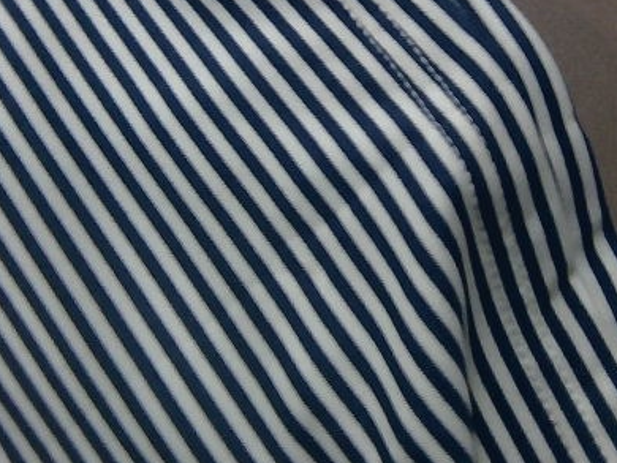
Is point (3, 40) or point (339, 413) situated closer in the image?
point (339, 413)

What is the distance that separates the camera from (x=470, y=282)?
159 millimetres

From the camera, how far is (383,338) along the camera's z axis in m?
0.159

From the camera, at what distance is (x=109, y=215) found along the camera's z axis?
17.6 centimetres

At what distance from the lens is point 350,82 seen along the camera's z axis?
169 millimetres

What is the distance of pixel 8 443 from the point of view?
175mm

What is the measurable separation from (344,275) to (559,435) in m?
0.058

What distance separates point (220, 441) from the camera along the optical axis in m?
0.164

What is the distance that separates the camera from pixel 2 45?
0.600 ft

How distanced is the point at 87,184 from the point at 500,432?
0.109m

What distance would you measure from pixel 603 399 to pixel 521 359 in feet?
0.063

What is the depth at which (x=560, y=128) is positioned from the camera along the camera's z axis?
163 mm

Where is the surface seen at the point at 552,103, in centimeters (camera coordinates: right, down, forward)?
(5.6, -3.0, 16.3)

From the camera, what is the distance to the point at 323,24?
174 millimetres

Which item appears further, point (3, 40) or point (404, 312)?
point (3, 40)

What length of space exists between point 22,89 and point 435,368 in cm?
11.7

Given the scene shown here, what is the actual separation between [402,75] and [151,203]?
6.6 cm

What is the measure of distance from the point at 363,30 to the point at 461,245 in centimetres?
5.6

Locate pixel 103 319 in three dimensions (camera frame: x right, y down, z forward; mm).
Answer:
(-46, 20, 173)

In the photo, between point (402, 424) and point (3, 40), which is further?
point (3, 40)

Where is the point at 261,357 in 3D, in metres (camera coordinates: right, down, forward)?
(-0.010, 0.028, 0.166)
